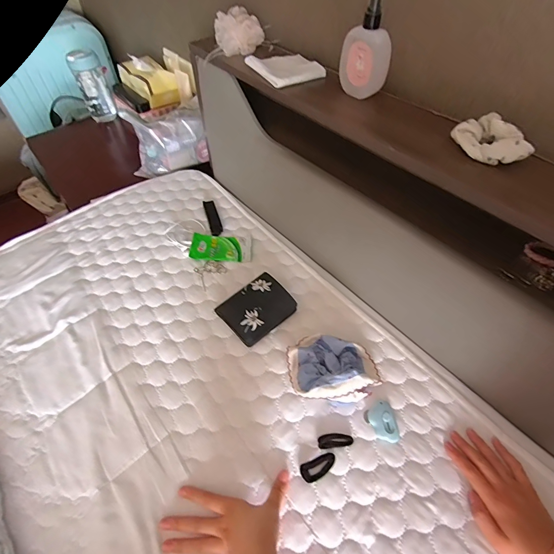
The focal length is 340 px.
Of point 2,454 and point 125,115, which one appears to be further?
point 125,115

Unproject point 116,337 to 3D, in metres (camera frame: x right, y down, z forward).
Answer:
(-0.264, 0.100, 0.568)

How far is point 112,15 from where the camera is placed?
1186mm

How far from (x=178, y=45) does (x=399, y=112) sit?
2.581 feet

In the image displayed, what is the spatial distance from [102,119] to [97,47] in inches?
16.94

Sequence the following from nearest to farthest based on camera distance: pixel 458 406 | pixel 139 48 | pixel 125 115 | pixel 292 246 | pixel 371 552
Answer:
pixel 371 552, pixel 458 406, pixel 292 246, pixel 125 115, pixel 139 48

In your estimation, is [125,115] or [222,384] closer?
[222,384]

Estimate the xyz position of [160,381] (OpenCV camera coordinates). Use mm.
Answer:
(-178, 160, 525)

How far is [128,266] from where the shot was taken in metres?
0.667

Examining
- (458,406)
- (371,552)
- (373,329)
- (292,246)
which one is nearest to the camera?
(371,552)

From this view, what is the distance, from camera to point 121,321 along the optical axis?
587mm

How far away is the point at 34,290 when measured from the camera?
62.8cm

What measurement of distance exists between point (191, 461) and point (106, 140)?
41.49 inches

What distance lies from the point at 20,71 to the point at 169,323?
49.64 inches

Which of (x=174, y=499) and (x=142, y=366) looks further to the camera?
(x=142, y=366)

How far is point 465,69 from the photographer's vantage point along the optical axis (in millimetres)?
456

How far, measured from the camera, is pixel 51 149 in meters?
1.018

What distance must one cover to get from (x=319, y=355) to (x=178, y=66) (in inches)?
37.84

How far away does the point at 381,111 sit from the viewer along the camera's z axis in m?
0.497

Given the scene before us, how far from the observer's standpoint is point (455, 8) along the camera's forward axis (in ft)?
1.413

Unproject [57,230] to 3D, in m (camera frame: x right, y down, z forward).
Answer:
(-0.468, -0.099, 0.732)

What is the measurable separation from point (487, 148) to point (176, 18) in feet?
2.916

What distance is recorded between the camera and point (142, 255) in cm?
68.4
